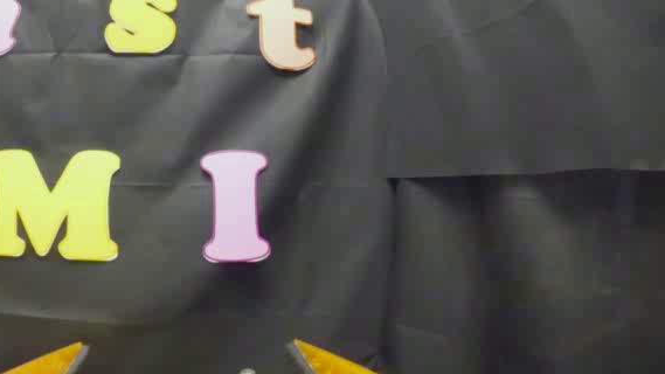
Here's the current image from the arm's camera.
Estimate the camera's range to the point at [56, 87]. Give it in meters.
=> 0.702 meters
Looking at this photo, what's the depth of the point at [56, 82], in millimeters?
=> 702 millimeters
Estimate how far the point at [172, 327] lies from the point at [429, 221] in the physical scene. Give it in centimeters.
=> 68.6 centimeters
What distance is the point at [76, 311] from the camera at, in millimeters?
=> 685 millimeters
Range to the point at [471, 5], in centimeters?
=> 76.7 centimeters
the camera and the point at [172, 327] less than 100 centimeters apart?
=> yes
